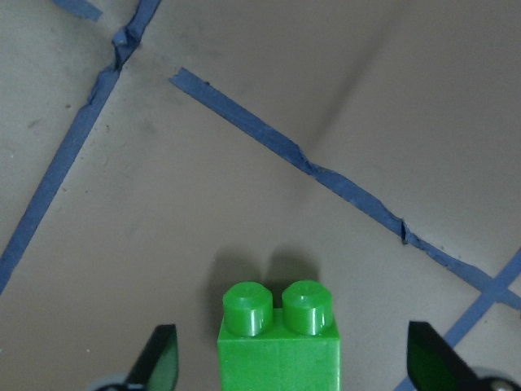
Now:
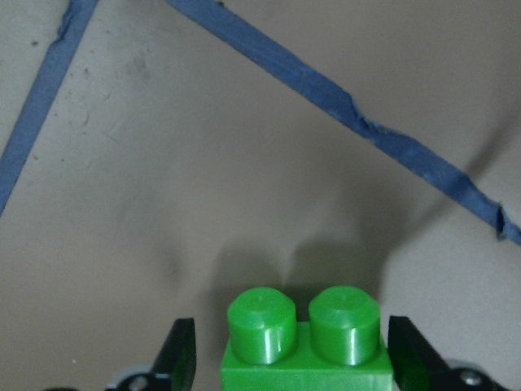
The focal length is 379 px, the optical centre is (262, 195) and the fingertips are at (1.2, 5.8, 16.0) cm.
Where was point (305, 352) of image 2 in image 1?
[279, 327]
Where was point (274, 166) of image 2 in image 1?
[248, 195]
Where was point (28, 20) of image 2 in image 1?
[64, 91]
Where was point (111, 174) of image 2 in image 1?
[124, 202]
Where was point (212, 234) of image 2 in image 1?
[203, 244]
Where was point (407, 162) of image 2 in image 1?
[338, 191]
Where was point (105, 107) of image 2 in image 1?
[121, 152]
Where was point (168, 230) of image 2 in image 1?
[169, 243]
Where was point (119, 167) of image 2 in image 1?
[130, 196]
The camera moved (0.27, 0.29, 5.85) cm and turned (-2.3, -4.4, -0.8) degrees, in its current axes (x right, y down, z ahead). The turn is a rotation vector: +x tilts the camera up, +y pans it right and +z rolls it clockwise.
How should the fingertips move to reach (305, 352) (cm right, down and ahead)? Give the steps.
Match in image 1: (279, 327)
Lens distortion: small
With the camera's turn undone = (279, 327) rotated by (2.3, 4.4, 0.8) degrees = (306, 311)
Disparity in y = 311 - 352 = -41 px
Pixels from centre = 311 - 195 = 116 px
Depth = (focal length * move down - pixels from centre * move ahead) / disparity = (379 * 0.29 - 116 * 5.85) / (-41) = (109.91 - 678.6) / (-41) = -568.69 / (-41) = 13.9 cm
Right of the camera = (x - centre x) * depth / focal length = (305 - 262) * 13.9 / 379 = 1.6 cm
Down from the camera = (y - centre y) * depth / focal length = (352 - 195) * 13.9 / 379 = 5.8 cm
From the fingertips = (right, down, depth) - fingertips = (1.6, 5.8, 13.9) - (1.2, 5.8, 16.0) = (0.4, 0.0, -2.1) cm
Would closing now pinch that exact spot? yes
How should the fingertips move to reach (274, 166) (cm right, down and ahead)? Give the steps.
Match in image 1: (248, 195)
Lens distortion: small
With the camera's turn undone = (248, 195) rotated by (2.3, 4.4, 0.8) degrees = (277, 180)
Disparity in y = 180 - 166 = 14 px
Pixels from centre = 180 - 195 = -15 px
Depth = (focal length * move down - pixels from centre * move ahead) / disparity = (379 * 0.29 - (-15) * 5.85) / 14 = (109.91 - (-87.75)) / 14 = 197.66 / 14 = 14.1 cm
Right of the camera = (x - centre x) * depth / focal length = (274 - 262) * 14.1 / 379 = 0.4 cm
Down from the camera = (y - centre y) * depth / focal length = (166 - 195) * 14.1 / 379 = -1.1 cm
From the fingertips = (right, down, depth) - fingertips = (0.4, -1.1, 14.1) - (1.2, 5.8, 16.0) = (-0.8, -6.9, -1.9) cm
Would closing now pinch that exact spot? no
